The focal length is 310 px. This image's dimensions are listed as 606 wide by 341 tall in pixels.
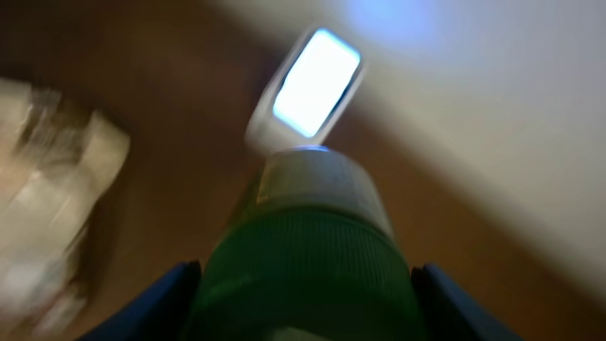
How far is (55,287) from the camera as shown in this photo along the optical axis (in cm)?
30.8

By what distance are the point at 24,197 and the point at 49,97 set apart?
126 millimetres

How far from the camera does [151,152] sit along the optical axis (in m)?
0.38

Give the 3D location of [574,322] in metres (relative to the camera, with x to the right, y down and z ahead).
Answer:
(0.406, 0.227, 0.453)

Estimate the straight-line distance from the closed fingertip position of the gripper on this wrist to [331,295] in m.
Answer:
0.03

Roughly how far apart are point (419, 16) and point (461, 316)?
31.2 centimetres

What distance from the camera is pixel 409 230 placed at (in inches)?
16.97

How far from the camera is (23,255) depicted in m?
0.31

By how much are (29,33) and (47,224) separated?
0.811 ft

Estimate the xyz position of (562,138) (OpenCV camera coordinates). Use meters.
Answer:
(0.270, -0.032, 0.313)

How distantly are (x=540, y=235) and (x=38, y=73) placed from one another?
729 mm

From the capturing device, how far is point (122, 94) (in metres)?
0.39

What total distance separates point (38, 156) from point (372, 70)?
408mm

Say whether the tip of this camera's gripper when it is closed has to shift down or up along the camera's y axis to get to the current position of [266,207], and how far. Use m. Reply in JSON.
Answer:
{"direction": "up", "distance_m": 0.024}

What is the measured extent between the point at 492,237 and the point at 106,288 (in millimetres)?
518

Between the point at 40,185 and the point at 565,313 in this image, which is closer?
the point at 40,185

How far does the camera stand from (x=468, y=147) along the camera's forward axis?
1.335 feet

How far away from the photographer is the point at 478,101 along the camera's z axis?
340 mm

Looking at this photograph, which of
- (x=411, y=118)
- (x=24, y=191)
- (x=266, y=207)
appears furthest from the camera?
(x=411, y=118)

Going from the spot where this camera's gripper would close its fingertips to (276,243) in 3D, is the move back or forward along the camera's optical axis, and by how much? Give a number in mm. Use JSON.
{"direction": "back", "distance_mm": 20}

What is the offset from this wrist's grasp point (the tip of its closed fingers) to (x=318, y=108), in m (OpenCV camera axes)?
(0.022, -0.107, 0.271)

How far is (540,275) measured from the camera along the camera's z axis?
460 millimetres

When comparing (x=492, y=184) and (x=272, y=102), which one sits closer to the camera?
(x=272, y=102)

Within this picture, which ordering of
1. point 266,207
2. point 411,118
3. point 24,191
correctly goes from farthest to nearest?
point 411,118 → point 24,191 → point 266,207

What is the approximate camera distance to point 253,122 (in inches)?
16.48

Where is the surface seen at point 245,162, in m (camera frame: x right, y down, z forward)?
(-0.072, -0.009, 0.404)

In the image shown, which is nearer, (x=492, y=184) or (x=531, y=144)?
(x=531, y=144)
